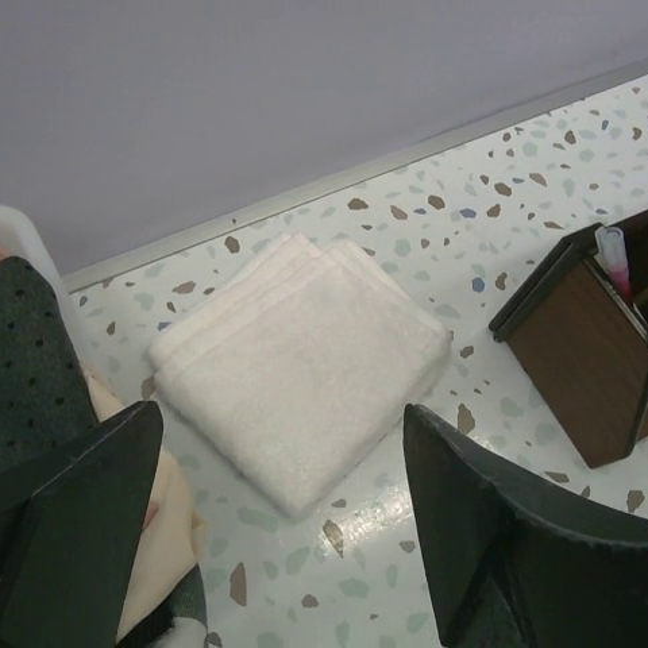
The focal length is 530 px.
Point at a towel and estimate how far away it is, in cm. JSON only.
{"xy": [303, 361], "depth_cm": 40.6}
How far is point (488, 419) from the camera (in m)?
0.417
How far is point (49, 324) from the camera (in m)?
0.306
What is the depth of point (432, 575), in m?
0.118
